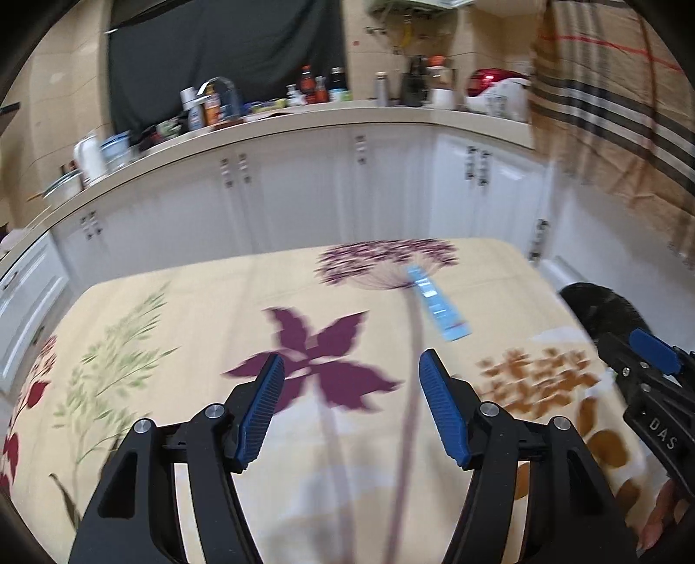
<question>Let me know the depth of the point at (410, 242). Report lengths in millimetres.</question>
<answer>340 millimeters</answer>
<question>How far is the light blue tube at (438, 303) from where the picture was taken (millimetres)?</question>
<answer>236 millimeters</answer>
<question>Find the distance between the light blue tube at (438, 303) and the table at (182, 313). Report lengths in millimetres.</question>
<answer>276 millimeters</answer>
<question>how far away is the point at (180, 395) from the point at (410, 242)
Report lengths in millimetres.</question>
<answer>315 millimeters</answer>
